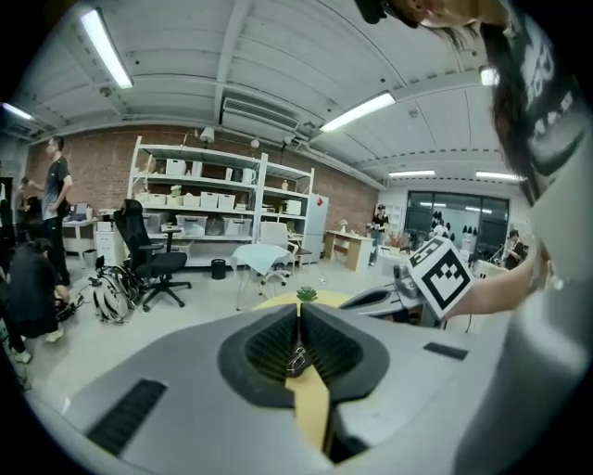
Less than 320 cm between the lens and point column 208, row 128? Yes.
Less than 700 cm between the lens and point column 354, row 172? Yes.
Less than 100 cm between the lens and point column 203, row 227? No.
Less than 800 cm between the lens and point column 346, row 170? Yes.
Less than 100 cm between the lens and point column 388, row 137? No.
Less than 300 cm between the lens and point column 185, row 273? Yes.
